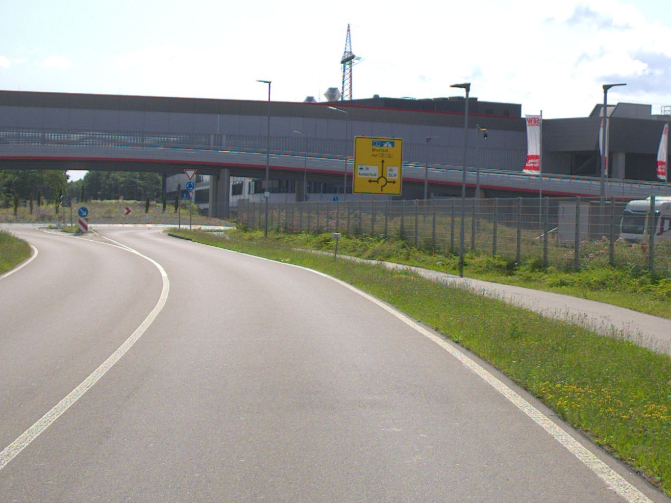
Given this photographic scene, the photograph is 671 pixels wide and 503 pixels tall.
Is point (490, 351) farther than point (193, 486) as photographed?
Yes

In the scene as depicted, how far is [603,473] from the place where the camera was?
33.8 feet

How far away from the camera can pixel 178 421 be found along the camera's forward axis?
495 inches

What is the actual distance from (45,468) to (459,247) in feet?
145

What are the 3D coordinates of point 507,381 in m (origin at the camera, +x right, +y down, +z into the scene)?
(1.54, 1.15, 15.63)

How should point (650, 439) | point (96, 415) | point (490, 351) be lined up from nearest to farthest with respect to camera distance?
point (650, 439)
point (96, 415)
point (490, 351)

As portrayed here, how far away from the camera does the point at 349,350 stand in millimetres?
18974

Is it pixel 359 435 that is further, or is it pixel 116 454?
pixel 359 435

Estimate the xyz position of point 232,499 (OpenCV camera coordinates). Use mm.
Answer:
(-548, 1314, 9332)

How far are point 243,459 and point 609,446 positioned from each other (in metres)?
2.59

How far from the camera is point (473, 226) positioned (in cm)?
5219

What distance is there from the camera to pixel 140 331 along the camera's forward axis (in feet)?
71.2

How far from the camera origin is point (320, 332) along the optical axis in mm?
21538

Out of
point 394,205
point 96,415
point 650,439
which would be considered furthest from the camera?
point 394,205

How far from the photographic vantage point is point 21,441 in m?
11.6

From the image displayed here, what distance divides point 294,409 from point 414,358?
4.57 metres

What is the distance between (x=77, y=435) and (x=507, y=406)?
358cm

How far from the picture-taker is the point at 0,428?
40.5 ft

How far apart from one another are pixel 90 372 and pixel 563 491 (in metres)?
7.66

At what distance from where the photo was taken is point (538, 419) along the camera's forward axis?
12.8 m

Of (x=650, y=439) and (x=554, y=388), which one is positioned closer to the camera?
(x=650, y=439)

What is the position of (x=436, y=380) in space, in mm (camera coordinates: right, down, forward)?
(899, 1147, 15660)

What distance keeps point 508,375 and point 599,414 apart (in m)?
3.37
